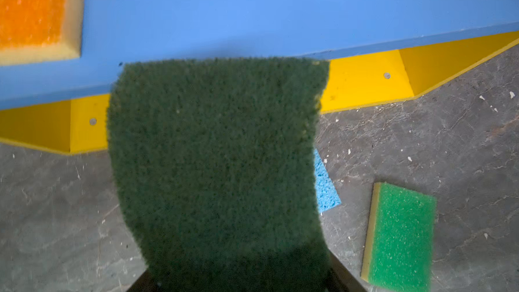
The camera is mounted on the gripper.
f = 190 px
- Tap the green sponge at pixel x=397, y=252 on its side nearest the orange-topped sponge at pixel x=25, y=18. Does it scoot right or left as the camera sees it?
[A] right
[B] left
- A
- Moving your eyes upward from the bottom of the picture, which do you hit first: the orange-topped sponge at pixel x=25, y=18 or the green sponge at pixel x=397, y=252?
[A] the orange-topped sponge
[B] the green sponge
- B
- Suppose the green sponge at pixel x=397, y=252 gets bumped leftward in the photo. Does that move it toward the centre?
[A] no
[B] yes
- B
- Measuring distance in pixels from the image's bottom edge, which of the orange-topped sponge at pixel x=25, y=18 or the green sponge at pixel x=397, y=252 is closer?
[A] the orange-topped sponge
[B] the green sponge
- B
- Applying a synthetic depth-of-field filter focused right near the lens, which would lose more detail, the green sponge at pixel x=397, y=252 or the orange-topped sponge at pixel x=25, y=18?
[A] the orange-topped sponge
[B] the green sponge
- B
